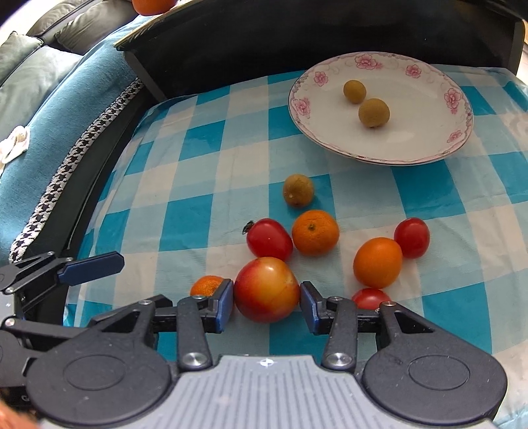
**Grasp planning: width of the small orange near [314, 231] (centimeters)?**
Something like 3.3 cm.

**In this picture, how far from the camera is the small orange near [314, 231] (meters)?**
Maybe 0.165 m.

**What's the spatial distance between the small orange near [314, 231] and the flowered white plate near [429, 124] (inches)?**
Just about 6.4 in.

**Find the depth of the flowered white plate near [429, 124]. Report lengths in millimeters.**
Close to 183 mm.

